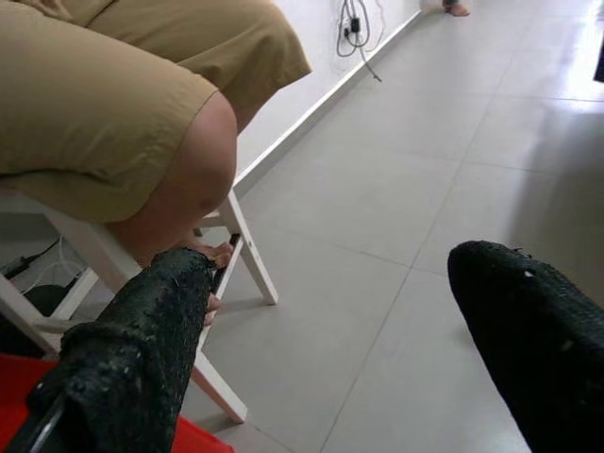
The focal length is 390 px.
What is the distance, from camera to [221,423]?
88.4 cm

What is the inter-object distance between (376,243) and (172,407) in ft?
3.772

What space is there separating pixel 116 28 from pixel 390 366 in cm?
84.9

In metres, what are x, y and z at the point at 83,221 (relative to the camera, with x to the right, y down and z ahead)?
(-0.226, -0.009, 0.388)

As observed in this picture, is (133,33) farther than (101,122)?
Yes

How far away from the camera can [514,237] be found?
1.123 m

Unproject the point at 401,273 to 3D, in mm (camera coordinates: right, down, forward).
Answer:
(273, 125, 1099)

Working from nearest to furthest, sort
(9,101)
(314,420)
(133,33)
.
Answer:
(9,101) < (133,33) < (314,420)

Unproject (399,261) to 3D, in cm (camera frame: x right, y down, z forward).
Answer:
(27.5, 9.5, 112.9)

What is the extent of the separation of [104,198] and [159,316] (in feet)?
1.096

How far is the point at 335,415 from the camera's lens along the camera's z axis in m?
0.857

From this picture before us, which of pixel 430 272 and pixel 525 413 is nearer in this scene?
pixel 525 413

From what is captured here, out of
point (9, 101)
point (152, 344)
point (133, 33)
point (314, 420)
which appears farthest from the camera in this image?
point (314, 420)

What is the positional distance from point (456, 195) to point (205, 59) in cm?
100.7

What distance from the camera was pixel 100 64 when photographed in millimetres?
349

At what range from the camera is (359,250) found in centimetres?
118.5

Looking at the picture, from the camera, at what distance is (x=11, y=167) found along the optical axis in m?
0.348

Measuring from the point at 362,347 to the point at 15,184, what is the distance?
0.802 meters

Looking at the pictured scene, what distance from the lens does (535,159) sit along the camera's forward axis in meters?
1.347

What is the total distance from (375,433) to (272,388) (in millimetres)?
256

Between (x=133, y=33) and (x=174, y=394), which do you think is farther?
(x=133, y=33)

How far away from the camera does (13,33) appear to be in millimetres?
355

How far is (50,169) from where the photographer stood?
351 mm
